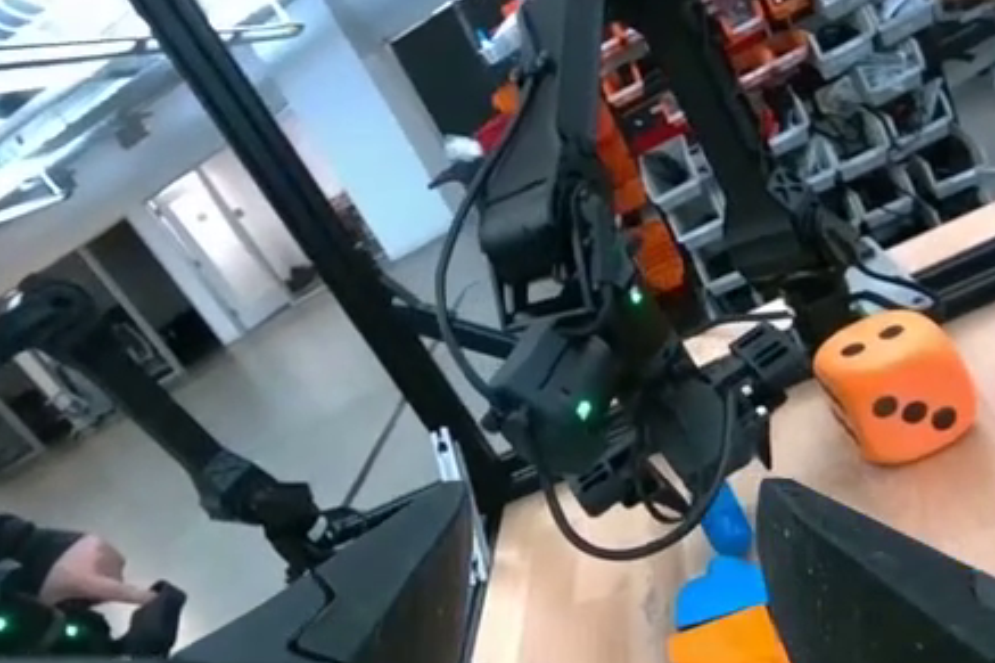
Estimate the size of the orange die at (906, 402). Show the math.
Real size ≈ 10.2 cm
Endpoints: (865, 319), (931, 452)
Apparent size = √((931 − 865)² + (452 − 319)²) = 148 px
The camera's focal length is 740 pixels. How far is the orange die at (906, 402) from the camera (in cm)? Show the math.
Distance = focal length × real size / apparent size = 740 × 10.2 / 148 = 51.0 cm
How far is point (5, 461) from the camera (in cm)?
508.9
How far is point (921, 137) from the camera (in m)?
2.001
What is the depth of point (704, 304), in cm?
230.7
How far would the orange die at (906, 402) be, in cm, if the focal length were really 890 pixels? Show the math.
Distance = focal length × real size / apparent size = 890 × 10.2 / 148 = 61.3 cm
